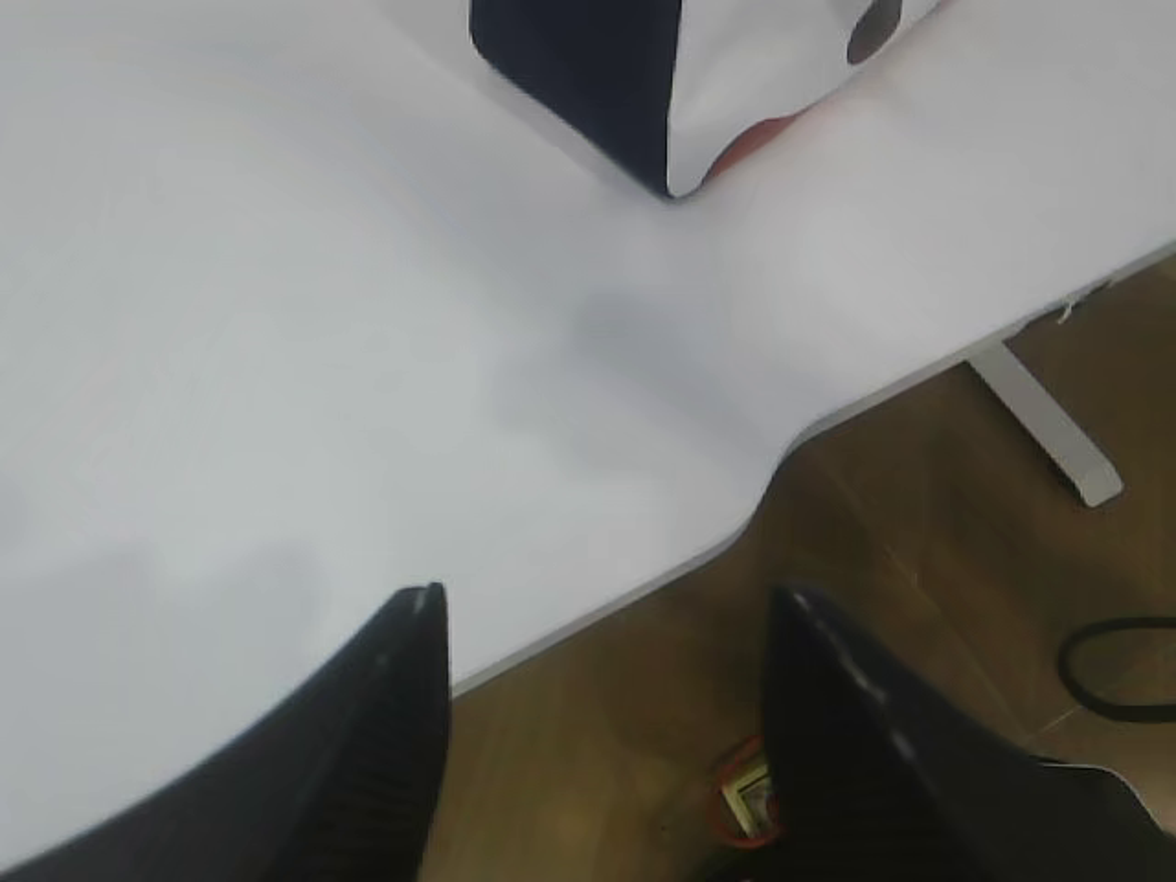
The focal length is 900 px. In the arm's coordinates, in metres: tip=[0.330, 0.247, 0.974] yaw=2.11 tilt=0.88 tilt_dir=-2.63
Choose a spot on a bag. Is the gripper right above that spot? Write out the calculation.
Bag: pixel (680, 87)
Going straight down, the gripper lands at: (576, 819)
Error right in the picture ≈ 0.033 m
Error up in the picture ≈ 0.240 m
Picture right, in the arm's axes = (cos(yaw), sin(yaw)) = (cos(2.11), sin(2.11)) = (-0.513, 0.858)
Picture up, in the arm's axes = (-sin(yaw), cos(yaw)) = (-0.858, -0.513)
Move = error right * picture right + error up * picture up = 0.033 * (-0.513, 0.858) + 0.240 * (-0.858, -0.513) = (-0.223, -0.095) m
New position = tip + move = (0.330, 0.247) + (-0.223, -0.095) = (0.107, 0.152) m
Length of the move = sqrt((-0.223)^2 + (-0.095)^2) = 0.242 m
Lined up (within 0.02 m)? 0.242 >= 0.02, so no
